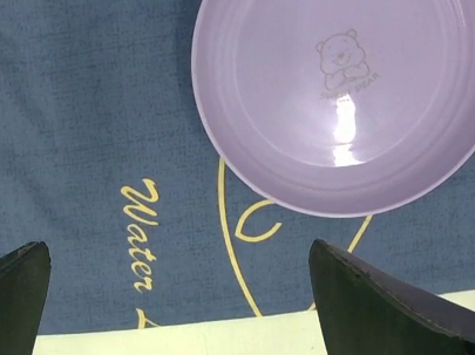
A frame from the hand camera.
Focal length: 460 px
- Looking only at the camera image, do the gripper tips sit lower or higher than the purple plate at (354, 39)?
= lower
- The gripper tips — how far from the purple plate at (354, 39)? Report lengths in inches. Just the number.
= 8.8
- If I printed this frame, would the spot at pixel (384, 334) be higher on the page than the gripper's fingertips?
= no
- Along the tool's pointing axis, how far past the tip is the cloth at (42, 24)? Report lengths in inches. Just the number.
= 7.7
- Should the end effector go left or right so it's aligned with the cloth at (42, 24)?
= left
